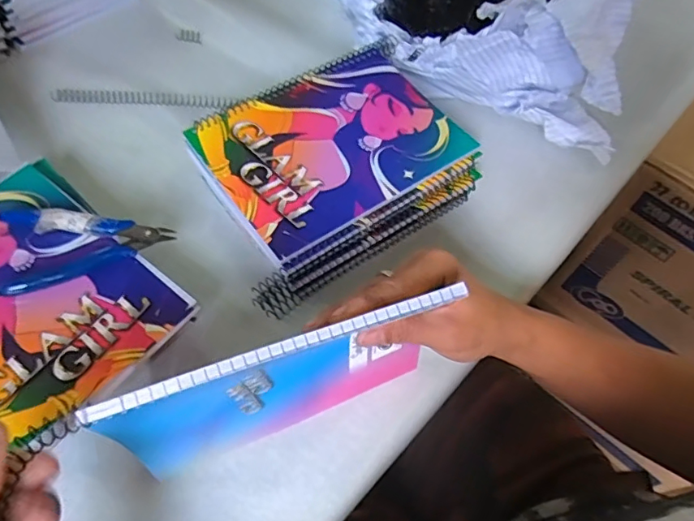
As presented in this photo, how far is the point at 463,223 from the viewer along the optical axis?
1.558ft

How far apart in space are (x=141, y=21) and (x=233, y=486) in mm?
511

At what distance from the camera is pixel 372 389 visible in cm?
39.1

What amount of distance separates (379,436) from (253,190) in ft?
0.675

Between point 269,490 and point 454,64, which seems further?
point 454,64

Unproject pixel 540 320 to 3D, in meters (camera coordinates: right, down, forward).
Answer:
(0.128, 0.039, 0.346)

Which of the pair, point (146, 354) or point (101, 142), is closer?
point (146, 354)

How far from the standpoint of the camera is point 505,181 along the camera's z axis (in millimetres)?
495

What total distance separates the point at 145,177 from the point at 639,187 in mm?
534

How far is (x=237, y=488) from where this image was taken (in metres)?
0.351

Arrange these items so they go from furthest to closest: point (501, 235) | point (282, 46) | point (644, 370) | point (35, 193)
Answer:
point (282, 46), point (501, 235), point (35, 193), point (644, 370)

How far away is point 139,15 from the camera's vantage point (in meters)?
0.604

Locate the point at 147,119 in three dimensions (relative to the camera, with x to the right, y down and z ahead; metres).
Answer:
(-0.197, -0.139, 0.519)

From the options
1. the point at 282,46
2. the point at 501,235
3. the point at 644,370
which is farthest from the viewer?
the point at 282,46

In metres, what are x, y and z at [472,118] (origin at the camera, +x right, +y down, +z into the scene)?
(0.130, -0.147, 0.542)

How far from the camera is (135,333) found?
0.358 m

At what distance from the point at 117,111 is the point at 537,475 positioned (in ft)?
1.728

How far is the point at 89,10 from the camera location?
59.1cm

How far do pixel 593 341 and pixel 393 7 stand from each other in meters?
0.409

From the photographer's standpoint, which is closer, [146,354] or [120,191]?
[146,354]

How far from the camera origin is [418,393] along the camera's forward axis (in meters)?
0.397

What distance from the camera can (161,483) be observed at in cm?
35.2

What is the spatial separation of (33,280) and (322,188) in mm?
218
